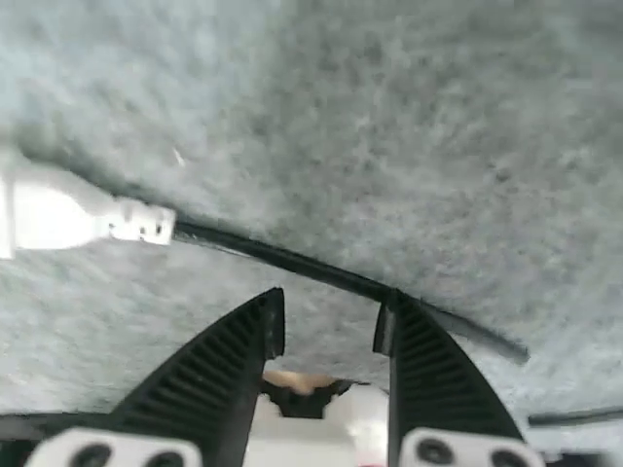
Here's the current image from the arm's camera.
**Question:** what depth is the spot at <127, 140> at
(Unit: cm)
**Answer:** I'd estimate 9.6 cm.

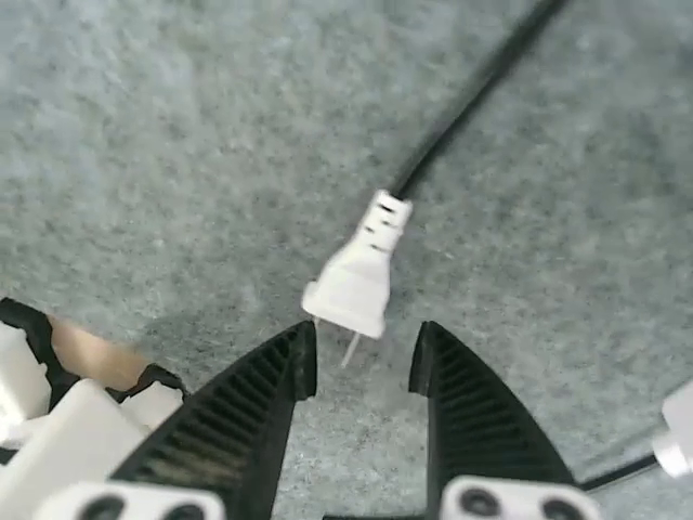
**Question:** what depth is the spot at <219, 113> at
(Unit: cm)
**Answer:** I'd estimate 12.5 cm.

